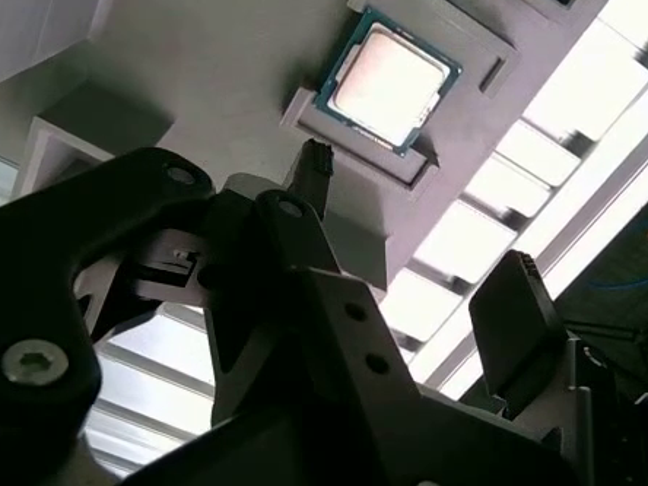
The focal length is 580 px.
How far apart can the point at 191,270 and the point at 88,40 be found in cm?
13.7

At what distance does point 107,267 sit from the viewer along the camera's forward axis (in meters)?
0.093

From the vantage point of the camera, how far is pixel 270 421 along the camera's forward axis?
0.075 m

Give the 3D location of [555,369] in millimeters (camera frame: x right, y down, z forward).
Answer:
(48, 27, 116)

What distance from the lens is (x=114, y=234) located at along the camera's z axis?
0.297ft

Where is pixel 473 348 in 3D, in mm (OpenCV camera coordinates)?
(74, 52, 280)

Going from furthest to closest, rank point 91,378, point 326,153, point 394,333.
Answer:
point 394,333 > point 326,153 > point 91,378

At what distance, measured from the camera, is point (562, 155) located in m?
0.225

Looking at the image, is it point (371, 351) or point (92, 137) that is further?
point (92, 137)

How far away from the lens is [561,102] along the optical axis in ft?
0.702

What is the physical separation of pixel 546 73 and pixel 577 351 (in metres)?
0.125

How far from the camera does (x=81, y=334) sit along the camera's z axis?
7.1 centimetres

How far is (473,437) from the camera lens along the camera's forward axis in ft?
0.256

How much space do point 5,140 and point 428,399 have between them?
216 mm

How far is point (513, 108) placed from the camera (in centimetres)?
21.0

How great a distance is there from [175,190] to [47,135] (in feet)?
0.335

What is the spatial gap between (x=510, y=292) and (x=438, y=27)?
96 mm

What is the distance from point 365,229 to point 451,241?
0.040 meters

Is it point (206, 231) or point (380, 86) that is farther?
point (380, 86)

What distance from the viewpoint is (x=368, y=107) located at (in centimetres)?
19.9

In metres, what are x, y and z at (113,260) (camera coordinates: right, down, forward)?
(-0.033, 0.003, 0.093)

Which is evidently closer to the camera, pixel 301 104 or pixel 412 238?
pixel 301 104

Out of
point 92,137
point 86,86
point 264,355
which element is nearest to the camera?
point 264,355
